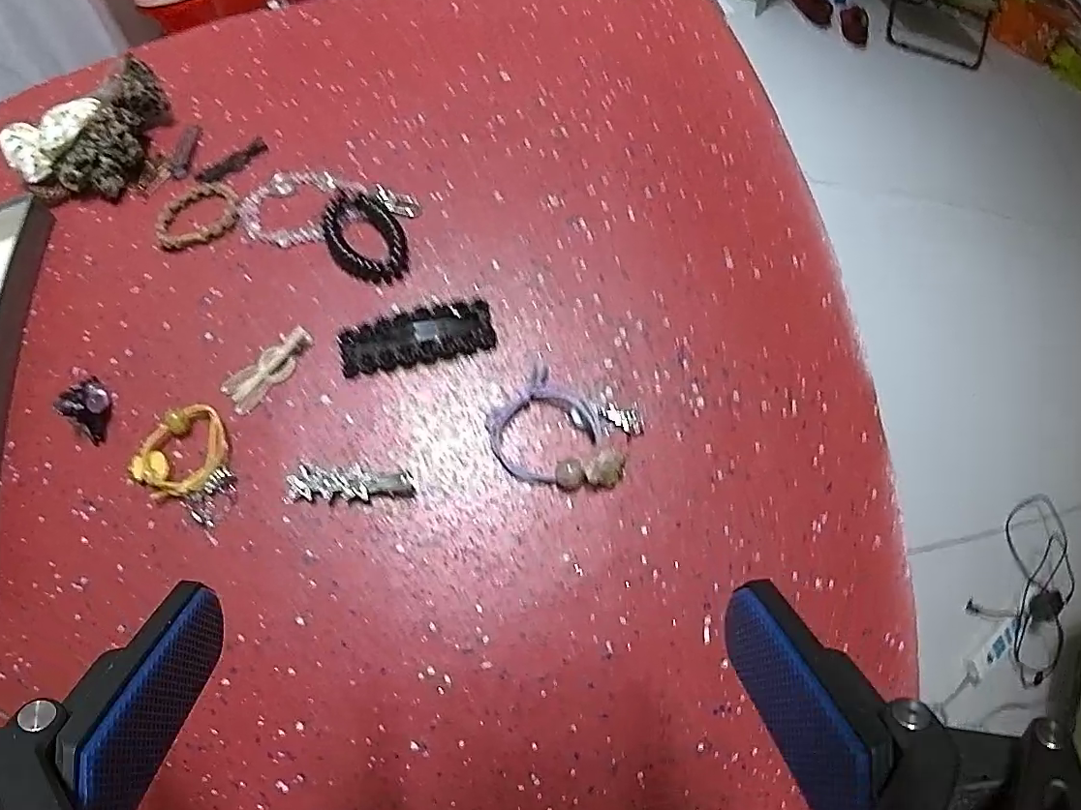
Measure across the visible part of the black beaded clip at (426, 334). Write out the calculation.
Physical size ~ 7.9 cm
Edges: (340, 352), (491, 322)
Size in the image = sqrt((491 - 340)**2 + (352 - 322)**2) = 154 px
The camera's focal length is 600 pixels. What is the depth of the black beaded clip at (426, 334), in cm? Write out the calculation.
Depth = focal length * physical size / size in the image = 600 * 7.9 / 154 = 30.8 cm
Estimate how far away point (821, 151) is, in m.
1.05
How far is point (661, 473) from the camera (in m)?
0.28
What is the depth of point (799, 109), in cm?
109.6
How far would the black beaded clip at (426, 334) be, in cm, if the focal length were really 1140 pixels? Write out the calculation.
Depth = focal length * physical size / size in the image = 1140 * 7.9 / 154 = 58.5 cm
